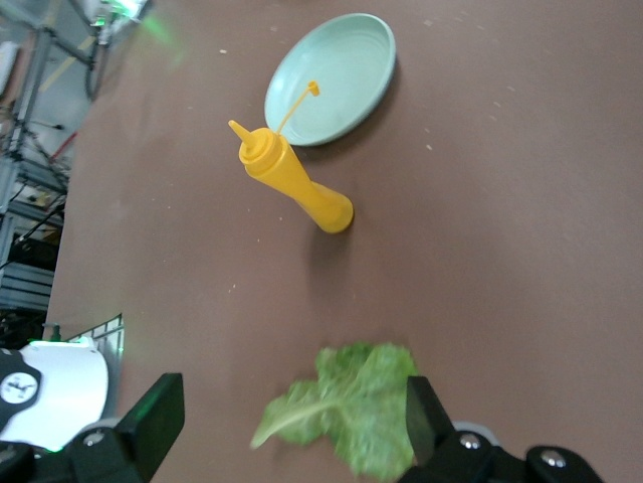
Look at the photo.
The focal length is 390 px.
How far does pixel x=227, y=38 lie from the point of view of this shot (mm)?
746 mm.
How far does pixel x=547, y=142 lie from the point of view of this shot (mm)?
351 mm.
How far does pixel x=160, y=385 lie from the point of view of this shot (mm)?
136 mm.
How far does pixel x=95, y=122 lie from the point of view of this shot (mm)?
975 mm.
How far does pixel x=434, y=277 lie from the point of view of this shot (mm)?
367 mm.
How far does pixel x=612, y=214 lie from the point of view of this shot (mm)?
305 mm.
